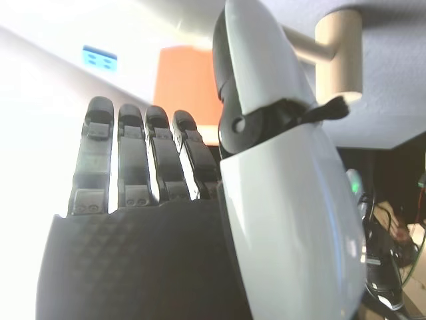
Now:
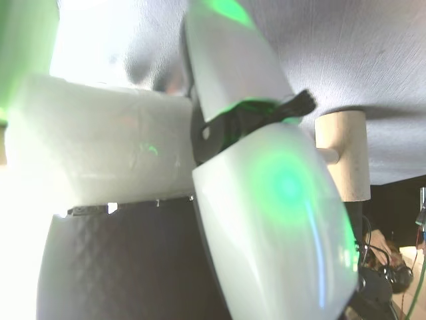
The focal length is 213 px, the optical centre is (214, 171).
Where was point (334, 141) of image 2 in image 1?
[331, 37]
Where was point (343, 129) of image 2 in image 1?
[340, 25]
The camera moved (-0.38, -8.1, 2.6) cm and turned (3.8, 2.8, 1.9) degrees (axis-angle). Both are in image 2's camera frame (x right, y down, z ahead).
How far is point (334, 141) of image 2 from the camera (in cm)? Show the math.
Match in image 1: (331, 37)
Lens distortion: too large to triangulate
Depth ≈ 15.5 cm
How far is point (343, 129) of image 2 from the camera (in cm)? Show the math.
Match in image 1: (340, 25)
Lens distortion: too large to triangulate
Depth ≈ 15.2 cm
